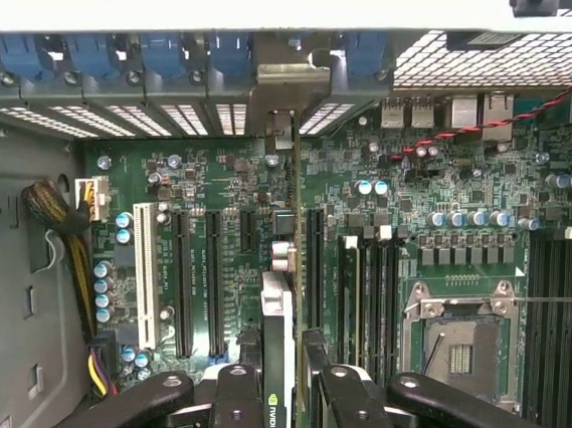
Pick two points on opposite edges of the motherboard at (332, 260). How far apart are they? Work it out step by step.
Physical size ≈ 28.5 cm
Edge pixels: (93, 258), (547, 263)
Size in pixels = √((547 − 93)² + (263 − 258)²) = 454 px
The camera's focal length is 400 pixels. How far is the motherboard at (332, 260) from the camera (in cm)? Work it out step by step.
Distance from the camera = focal length × physical size / size in pixels = 400 × 28.5 / 454 = 25.1 cm
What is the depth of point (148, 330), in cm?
23.3
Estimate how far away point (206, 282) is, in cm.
24.5
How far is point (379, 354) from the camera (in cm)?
25.0
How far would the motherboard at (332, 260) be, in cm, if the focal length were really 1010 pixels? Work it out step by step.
Distance from the camera = focal length × physical size / size in pixels = 1010 × 28.5 / 454 = 63.4 cm
